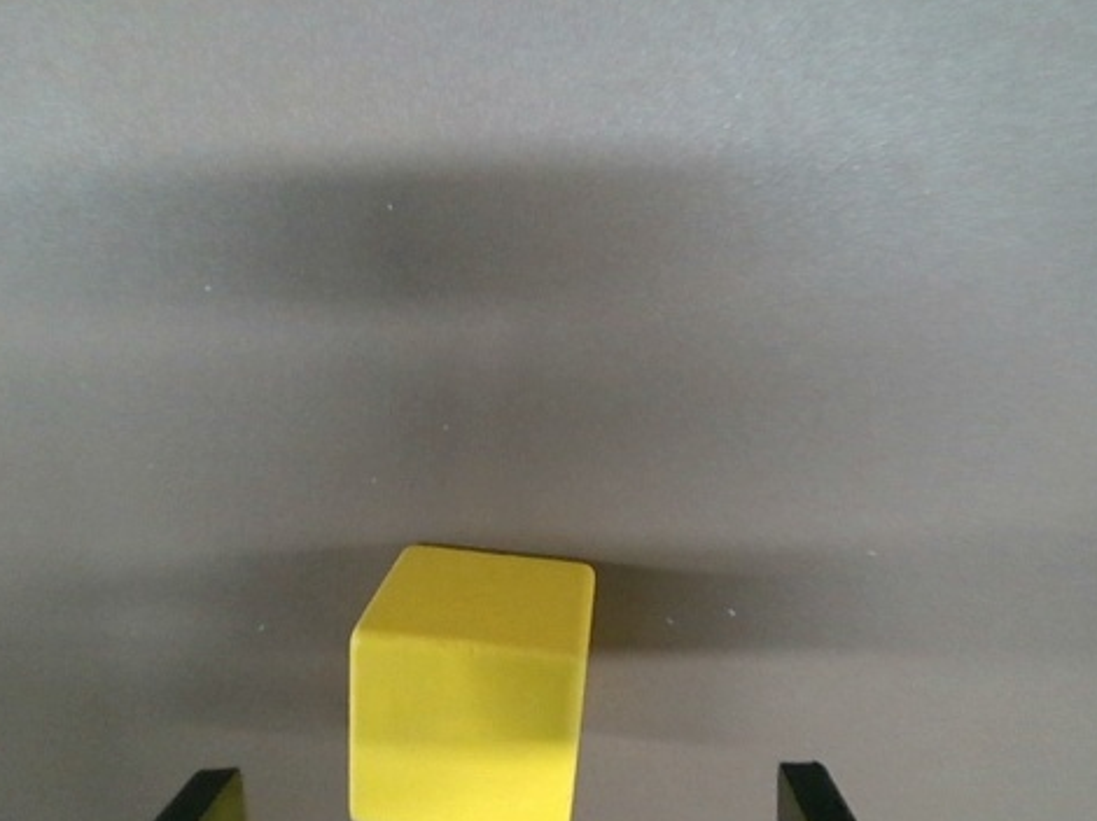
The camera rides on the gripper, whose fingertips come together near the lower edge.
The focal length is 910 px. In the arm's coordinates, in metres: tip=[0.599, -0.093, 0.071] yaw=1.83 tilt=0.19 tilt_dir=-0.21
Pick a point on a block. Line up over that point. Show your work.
Block: at (470, 696)
Going straight down, the gripper lands at: (534, 691)
Gap right in the picture: about -0.014 m
Gap up in the picture: about -0.002 m
Picture right, in the arm's axes = (cos(yaw), sin(yaw)) = (cos(1.83), sin(1.83)) = (-0.256, 0.967)
Picture up, in the arm's axes = (-sin(yaw), cos(yaw)) = (-0.967, -0.256)
Move = gap right * picture right + gap up * picture up = -0.014 * (-0.256, 0.967) + (-0.002) * (-0.967, -0.256) = (0.006, -0.013) m
Target = tip + move = (0.599, -0.093) + (0.006, -0.013) = (0.605, -0.106) m
Distance to move = sqrt(0.006^2 + (-0.013)^2) = 0.014 m
Lined up before moving (within 0.02 m)? 0.014 < 0.02, so yes
